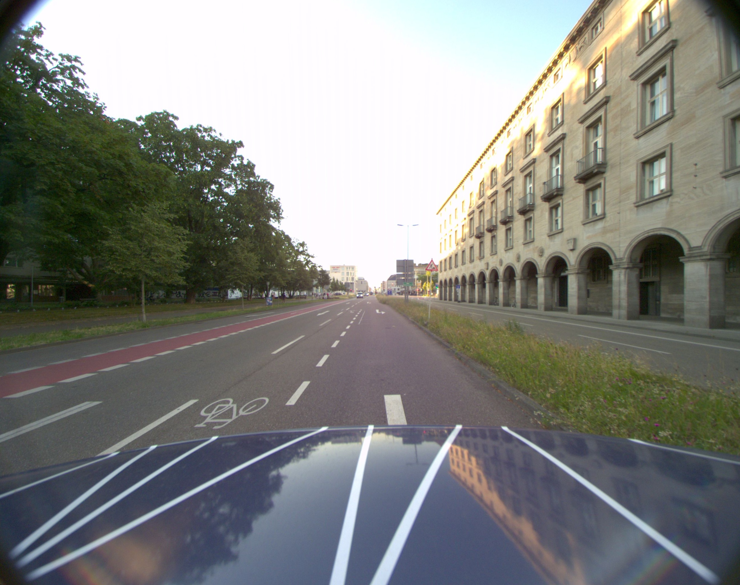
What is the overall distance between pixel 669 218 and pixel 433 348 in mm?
14991

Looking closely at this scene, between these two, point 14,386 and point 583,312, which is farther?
point 583,312

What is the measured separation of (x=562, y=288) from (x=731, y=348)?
17.8m

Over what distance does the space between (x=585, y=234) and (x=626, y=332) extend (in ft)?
29.7

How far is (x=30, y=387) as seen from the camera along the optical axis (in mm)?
5043

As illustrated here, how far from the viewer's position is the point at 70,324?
14.1 m

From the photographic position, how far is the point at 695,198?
11.8 m

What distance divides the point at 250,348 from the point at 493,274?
1247 inches

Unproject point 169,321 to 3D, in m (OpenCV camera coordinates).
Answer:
(-12.90, 1.66, 16.61)

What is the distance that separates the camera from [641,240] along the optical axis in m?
14.2

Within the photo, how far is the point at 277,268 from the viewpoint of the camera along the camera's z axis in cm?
3393

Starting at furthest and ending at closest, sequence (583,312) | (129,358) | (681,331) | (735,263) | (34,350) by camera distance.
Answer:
(583,312) > (735,263) > (681,331) > (34,350) > (129,358)

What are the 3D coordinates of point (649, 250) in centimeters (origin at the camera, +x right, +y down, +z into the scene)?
(1841, -297, 1720)

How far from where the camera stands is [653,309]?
17485 mm

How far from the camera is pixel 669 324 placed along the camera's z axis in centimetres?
1345

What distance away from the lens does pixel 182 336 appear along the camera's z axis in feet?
37.0

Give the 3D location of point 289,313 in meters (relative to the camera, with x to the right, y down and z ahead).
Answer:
(-7.02, 1.57, 22.39)

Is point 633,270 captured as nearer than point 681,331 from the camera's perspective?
No

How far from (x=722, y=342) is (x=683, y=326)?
3335mm

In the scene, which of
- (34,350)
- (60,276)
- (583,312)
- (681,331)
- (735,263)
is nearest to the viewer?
(34,350)

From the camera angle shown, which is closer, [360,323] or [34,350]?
[34,350]

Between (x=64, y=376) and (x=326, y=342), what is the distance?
6.13 m

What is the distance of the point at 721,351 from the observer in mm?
8114
